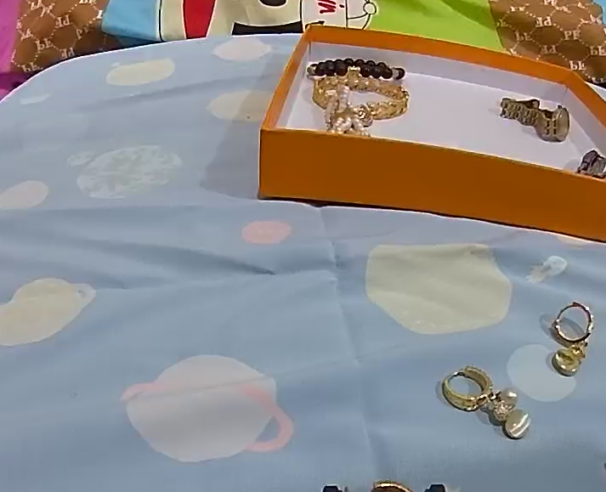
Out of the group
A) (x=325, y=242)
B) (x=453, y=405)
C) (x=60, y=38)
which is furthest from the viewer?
(x=60, y=38)

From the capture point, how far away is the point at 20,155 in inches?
10.39

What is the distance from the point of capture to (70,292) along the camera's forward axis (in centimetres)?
17.7

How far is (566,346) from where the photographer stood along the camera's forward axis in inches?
6.38

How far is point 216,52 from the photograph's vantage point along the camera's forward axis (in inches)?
15.50

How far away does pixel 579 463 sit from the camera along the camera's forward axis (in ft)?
0.410

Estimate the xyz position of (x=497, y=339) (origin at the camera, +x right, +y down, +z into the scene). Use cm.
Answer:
(6.5, 3.0, 16.3)

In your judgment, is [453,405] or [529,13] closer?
[453,405]

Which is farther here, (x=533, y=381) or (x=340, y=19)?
(x=340, y=19)

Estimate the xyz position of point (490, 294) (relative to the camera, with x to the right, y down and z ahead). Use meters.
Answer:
(0.068, 0.016, 0.181)

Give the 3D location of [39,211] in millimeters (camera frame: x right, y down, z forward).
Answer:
(-120, -21, 218)

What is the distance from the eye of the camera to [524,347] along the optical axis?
0.161 meters

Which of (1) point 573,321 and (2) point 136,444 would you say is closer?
(2) point 136,444

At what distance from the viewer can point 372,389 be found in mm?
146

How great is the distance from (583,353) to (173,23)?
46.4 centimetres

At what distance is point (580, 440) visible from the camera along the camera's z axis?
0.432 feet

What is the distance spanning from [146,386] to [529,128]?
0.284 meters

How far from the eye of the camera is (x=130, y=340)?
0.523 feet

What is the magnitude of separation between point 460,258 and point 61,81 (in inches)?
12.91

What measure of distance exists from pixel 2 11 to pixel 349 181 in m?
0.495

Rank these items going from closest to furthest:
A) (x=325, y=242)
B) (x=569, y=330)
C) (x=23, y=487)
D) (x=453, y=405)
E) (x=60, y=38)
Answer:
(x=23, y=487)
(x=453, y=405)
(x=569, y=330)
(x=325, y=242)
(x=60, y=38)

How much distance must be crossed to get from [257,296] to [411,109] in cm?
19.3

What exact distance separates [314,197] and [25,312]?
0.123 m
